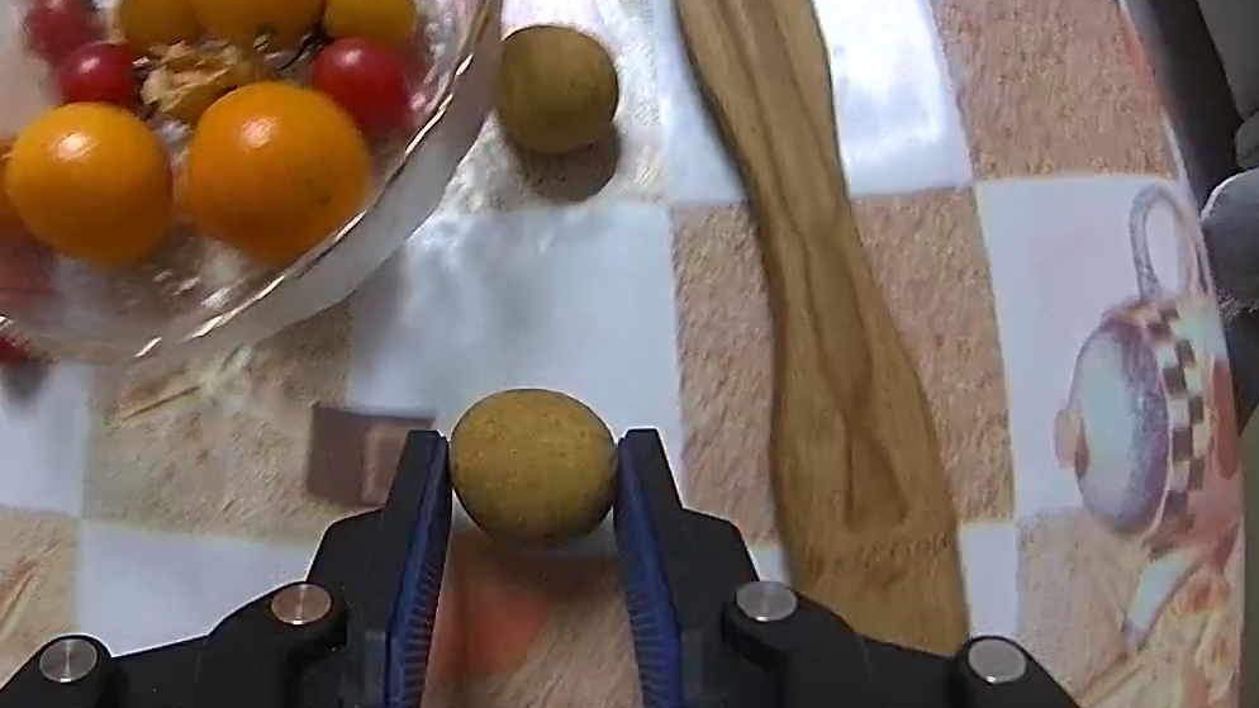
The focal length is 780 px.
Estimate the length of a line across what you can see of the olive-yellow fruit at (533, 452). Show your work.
Real size ~ 2.4 cm
Opposite edges: (533, 389), (533, 543)
Size in the image = 543 - 389 = 154 px
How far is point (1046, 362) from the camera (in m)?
0.13
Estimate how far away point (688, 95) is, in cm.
16.1
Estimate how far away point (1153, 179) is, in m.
0.13
